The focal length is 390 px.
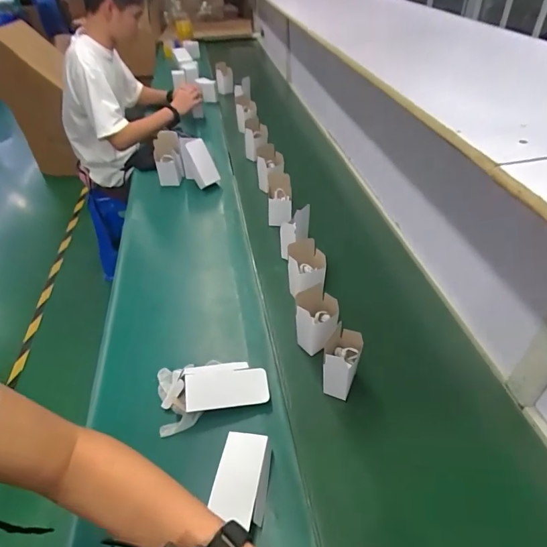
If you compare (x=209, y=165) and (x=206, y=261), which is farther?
(x=209, y=165)

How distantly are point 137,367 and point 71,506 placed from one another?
0.770 m

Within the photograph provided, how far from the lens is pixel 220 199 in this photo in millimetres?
1300

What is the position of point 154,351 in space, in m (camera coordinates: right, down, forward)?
(-0.330, 0.217, 1.094)

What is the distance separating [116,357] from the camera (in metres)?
1.145

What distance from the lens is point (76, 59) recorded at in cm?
148.1

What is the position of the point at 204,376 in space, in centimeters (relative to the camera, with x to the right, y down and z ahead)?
(-12.4, 18.5, 71.0)

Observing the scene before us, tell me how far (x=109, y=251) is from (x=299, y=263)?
4.723 ft

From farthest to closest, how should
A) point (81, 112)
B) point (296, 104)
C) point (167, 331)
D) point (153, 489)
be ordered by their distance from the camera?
point (296, 104) > point (81, 112) > point (167, 331) > point (153, 489)

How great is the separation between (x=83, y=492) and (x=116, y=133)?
153.7 centimetres

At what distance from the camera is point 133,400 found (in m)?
1.098

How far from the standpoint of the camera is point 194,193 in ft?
4.456

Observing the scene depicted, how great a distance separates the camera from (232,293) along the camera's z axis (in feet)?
3.116

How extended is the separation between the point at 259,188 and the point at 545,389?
983 mm

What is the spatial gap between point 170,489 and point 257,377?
341 mm

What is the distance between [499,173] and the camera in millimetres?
409

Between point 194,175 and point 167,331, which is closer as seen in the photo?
point 167,331

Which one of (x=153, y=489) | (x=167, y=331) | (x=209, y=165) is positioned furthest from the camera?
(x=209, y=165)

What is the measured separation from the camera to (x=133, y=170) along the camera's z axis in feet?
5.000

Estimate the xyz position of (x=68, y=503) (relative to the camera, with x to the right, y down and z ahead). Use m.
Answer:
(-0.191, 0.215, 0.367)

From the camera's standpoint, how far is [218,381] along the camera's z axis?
705 mm

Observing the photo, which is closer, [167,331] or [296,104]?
[167,331]

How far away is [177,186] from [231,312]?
640mm
